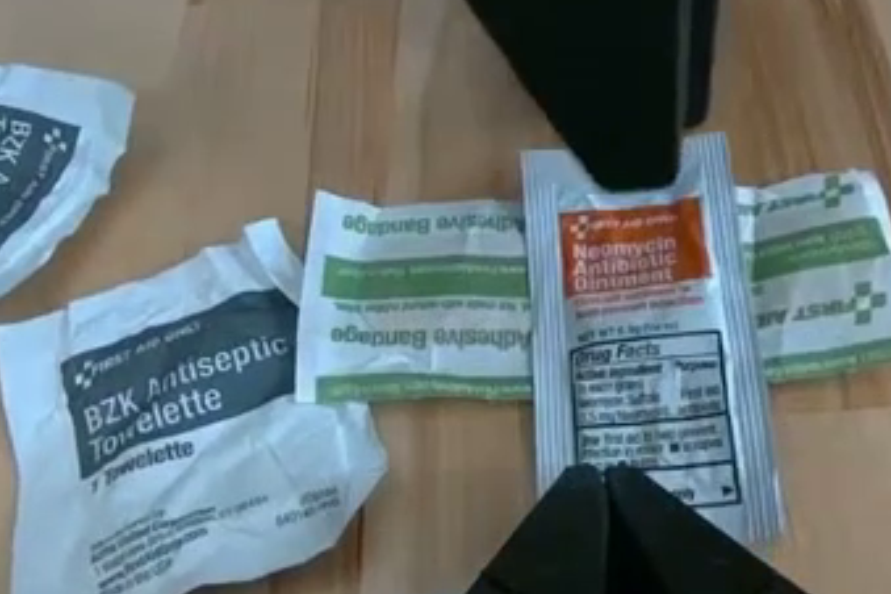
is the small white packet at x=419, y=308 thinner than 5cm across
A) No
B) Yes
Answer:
B
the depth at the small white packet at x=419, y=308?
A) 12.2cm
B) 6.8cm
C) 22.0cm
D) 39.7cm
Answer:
A
